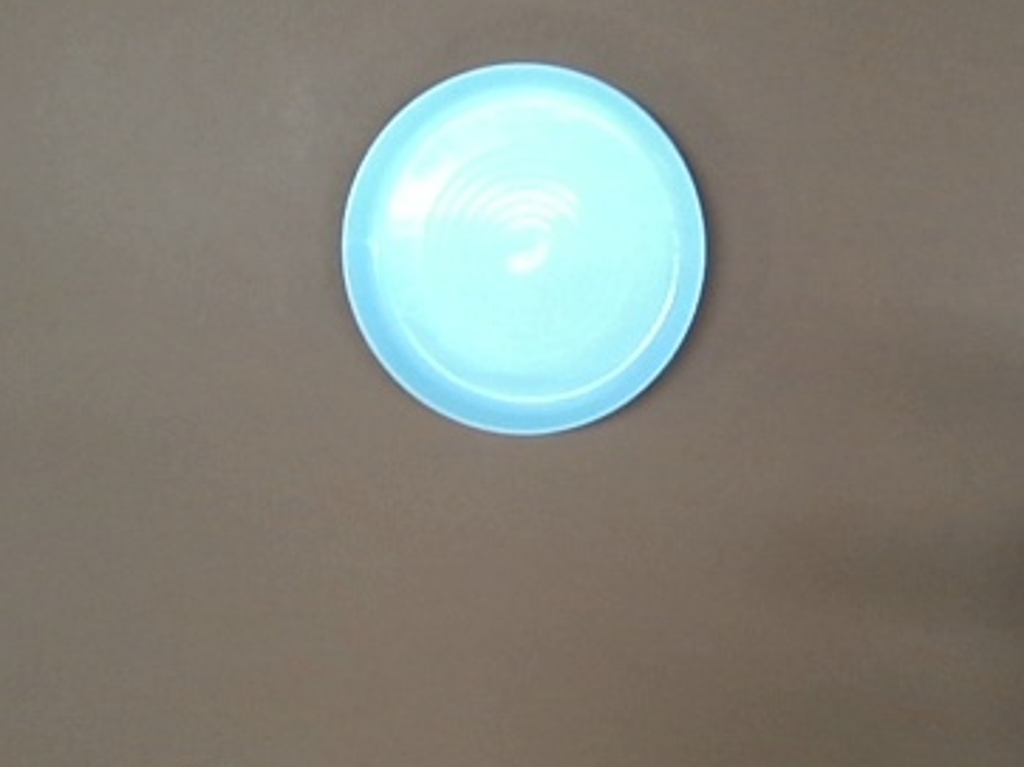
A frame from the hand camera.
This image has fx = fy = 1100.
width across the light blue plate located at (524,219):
19 cm.
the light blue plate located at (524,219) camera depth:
56 cm.
